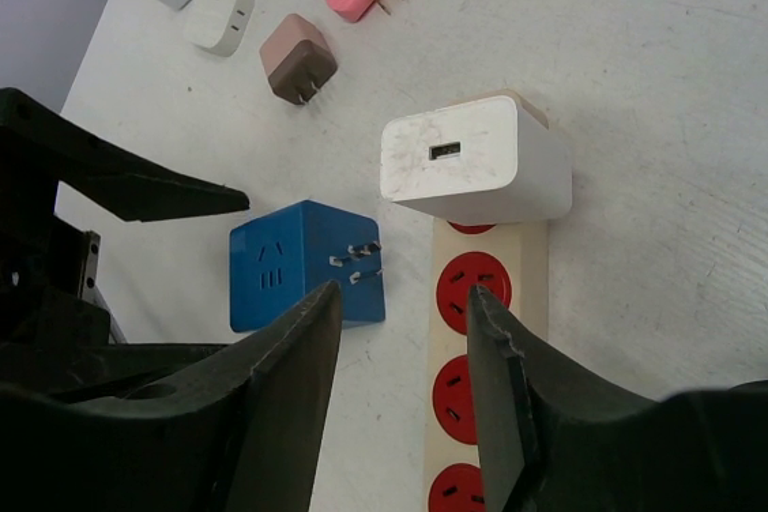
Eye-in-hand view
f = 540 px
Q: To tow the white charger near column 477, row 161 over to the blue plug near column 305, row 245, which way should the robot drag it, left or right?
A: Left
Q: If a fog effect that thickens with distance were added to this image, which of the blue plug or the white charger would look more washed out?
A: The blue plug
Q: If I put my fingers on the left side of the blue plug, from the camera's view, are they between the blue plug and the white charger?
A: No
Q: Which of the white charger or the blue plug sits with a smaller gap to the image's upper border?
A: The white charger
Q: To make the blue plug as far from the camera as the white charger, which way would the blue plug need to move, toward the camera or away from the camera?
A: Toward the camera
